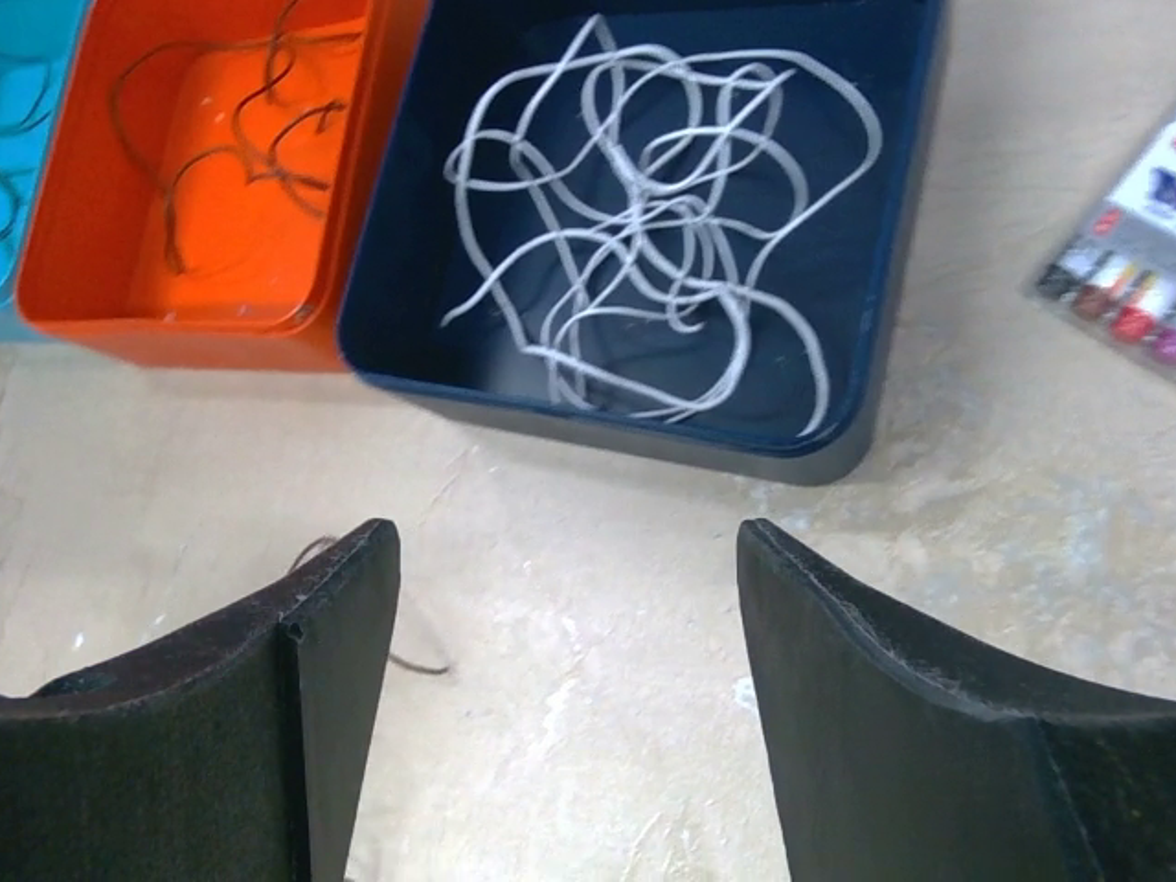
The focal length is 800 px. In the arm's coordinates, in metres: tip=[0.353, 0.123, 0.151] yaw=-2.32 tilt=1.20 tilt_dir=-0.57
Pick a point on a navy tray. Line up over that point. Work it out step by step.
Navy tray: at (882, 63)
Spot straight below the gripper: (737, 596)
Error right in the image ≈ 0.066 m
Error up in the image ≈ 0.188 m
Image right, in the arm's axes = (cos(yaw), sin(yaw)) = (cos(-2.32), sin(-2.32)) = (-0.681, -0.732)
Image up, in the arm's axes = (-sin(yaw), cos(yaw)) = (0.732, -0.681)
Move = error right × image right + error up × image up = 0.066 × (-0.681, -0.732) + 0.188 × (0.732, -0.681) = (0.093, -0.176) m
Goal = tip + move = (0.353, 0.123) + (0.093, -0.176) = (0.446, -0.053) m
Length of the move = √(0.093² + (-0.176)²) = 0.199 m
Already lined up (within 0.02 m)? 0.199 ≥ 0.02, so no
